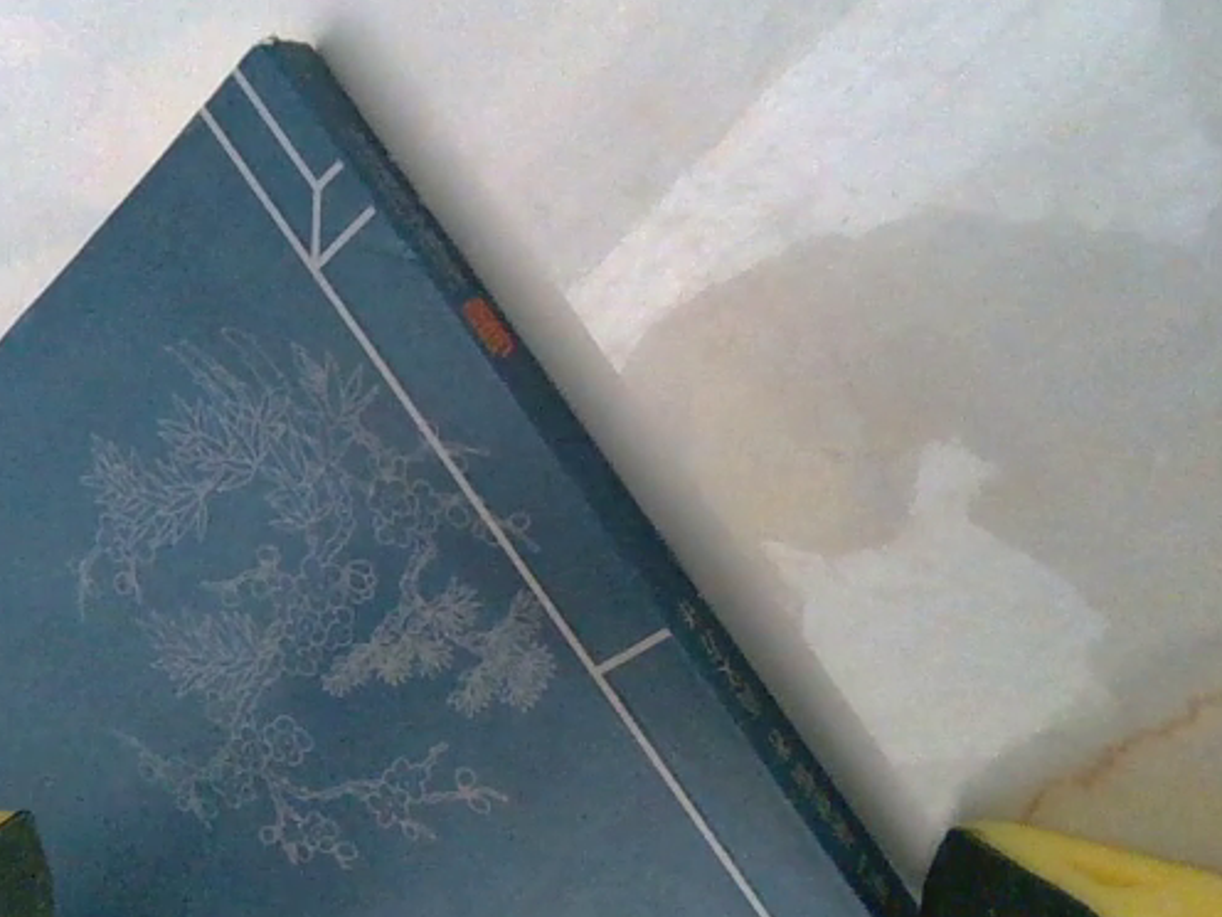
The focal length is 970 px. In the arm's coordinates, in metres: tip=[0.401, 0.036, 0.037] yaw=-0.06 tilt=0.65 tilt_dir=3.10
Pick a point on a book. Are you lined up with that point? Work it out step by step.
Book: at (257, 578)
Where the gripper would land if lowered vertically: (541, 806)
Error right in the image: about -0.037 m
Error up in the image: about 0.016 m
Image right, in the arm's axes = (cos(yaw), sin(yaw)) = (cos(-0.06), sin(-0.06)) = (0.998, -0.060)
Image up, in the arm's axes = (-sin(yaw), cos(yaw)) = (0.060, 0.998)
Move = error right * image right + error up * image up = -0.037 * (0.998, -0.060) + 0.016 * (0.060, 0.998) = (-0.036, 0.018) m
New position = tip + move = (0.401, 0.036) + (-0.036, 0.018) = (0.365, 0.054) m
Length of the move = sqrt((-0.036)^2 + 0.018^2) = 0.040 m
Lined up (within 0.02 m)? 0.040 >= 0.02, so no
